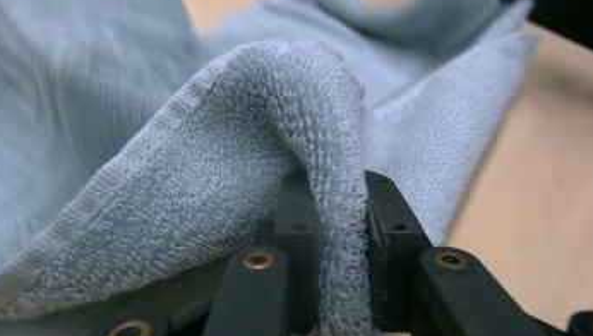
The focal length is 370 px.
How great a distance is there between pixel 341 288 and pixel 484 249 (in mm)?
166

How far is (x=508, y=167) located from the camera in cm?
27.6

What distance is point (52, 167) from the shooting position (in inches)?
6.94

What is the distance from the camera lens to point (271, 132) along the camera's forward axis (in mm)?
108

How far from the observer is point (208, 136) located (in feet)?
0.349

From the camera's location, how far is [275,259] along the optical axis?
0.229 feet

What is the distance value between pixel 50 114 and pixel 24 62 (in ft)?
0.104

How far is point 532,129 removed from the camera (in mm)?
325

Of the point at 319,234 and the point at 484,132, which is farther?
the point at 484,132

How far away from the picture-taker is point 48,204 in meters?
0.163

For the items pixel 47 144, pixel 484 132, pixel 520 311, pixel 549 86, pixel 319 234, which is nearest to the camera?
pixel 520 311

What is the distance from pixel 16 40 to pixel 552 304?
1.033 ft

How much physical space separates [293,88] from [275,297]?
0.055m

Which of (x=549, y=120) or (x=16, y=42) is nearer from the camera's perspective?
(x=16, y=42)

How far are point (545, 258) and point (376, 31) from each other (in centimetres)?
22.8

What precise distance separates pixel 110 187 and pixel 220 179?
0.029m

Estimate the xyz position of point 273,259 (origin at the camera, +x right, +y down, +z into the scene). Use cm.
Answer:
(-0.4, 1.7, 7.0)

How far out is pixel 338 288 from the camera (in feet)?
0.271

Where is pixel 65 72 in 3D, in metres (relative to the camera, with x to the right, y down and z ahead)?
(-0.112, -0.046, 0.181)

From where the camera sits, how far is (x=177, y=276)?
142mm

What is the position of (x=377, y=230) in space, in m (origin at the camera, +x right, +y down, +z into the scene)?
(0.017, 0.013, 0.079)

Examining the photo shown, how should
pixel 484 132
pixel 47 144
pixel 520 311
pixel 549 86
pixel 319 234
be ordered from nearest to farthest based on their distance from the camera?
pixel 520 311
pixel 319 234
pixel 47 144
pixel 484 132
pixel 549 86

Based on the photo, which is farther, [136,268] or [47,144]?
[47,144]
